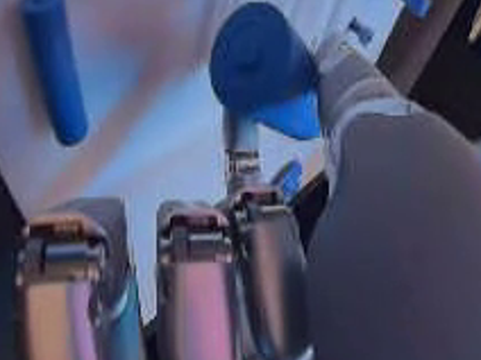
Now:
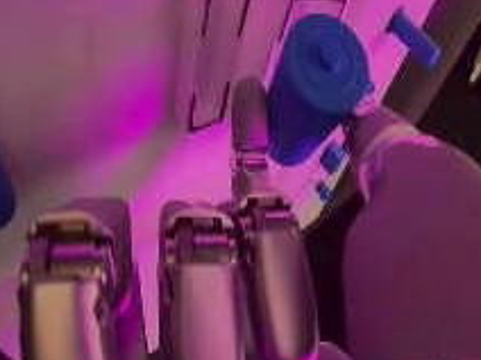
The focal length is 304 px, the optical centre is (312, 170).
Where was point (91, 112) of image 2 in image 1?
[149, 50]
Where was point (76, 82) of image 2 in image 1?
[139, 24]
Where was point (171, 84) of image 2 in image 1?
[209, 29]
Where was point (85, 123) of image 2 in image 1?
[143, 59]
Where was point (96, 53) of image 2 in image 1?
[156, 1]
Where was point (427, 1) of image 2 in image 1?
out of view
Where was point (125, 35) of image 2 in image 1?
out of view
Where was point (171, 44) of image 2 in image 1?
out of view
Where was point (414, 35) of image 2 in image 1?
out of view
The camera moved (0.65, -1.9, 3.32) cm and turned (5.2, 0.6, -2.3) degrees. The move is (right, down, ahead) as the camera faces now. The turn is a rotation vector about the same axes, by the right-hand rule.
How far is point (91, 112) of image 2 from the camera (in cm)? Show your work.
Match in image 1: (149, 50)
Lens distortion: too large to triangulate
Depth ≈ 9.4 cm
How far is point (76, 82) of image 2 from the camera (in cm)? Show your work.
Match in image 1: (139, 24)
Lens distortion: too large to triangulate
Depth ≈ 8.2 cm
